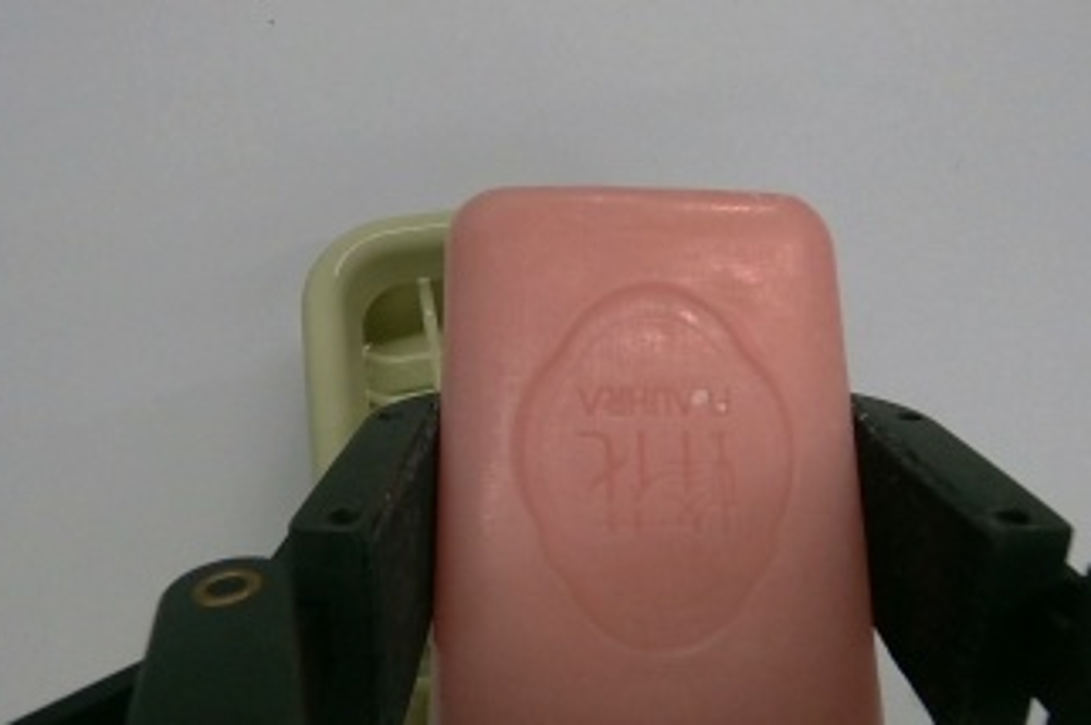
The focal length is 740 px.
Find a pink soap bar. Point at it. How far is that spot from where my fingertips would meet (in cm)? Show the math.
Where the fingertips would meet: pixel (625, 455), depth ≈ 11.4 cm
Pink soap bar: pixel (655, 665), depth ≈ 7.9 cm
Forward = object depth − fingertip depth = 7.9 − 11.4 = -3.5 cm
Right of the fingertips ≈ 0.0 cm
Down from the fingertips ≈ 2.0 cm
Distance = √(forward² + right² + down²) = √((-3.5)² + 0.0² + 2.0²) = 4.0 cm
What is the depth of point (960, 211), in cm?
20.9
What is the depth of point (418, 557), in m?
0.08
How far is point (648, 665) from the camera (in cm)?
7.9
